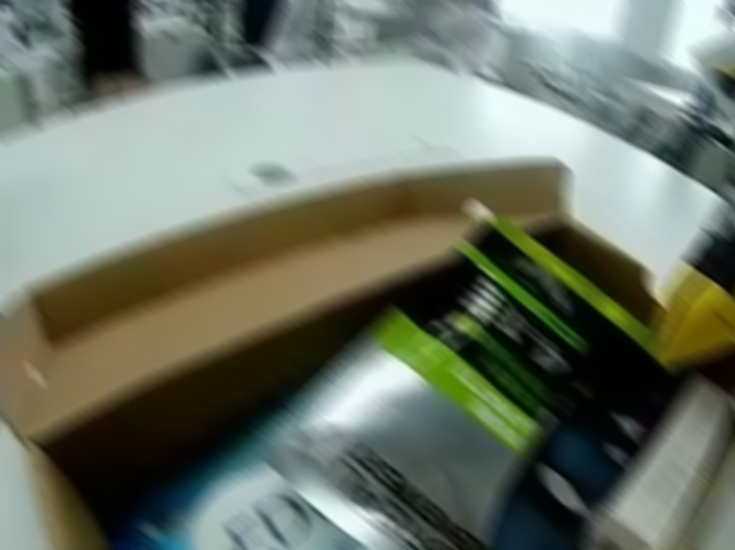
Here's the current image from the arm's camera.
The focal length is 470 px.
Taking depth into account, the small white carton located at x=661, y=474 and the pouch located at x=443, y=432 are 9 cm apart.
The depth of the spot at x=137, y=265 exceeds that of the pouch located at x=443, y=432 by 11 cm.
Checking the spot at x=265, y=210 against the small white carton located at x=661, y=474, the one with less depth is the small white carton located at x=661, y=474.
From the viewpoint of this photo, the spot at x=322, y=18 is 350 cm away.
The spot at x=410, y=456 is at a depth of 16 cm.
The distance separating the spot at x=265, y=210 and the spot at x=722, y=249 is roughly 28 cm.
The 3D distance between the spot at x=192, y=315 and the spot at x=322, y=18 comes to 397 cm.
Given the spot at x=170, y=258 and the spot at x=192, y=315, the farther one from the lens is the spot at x=170, y=258.
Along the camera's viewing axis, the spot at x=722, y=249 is 17 cm out.
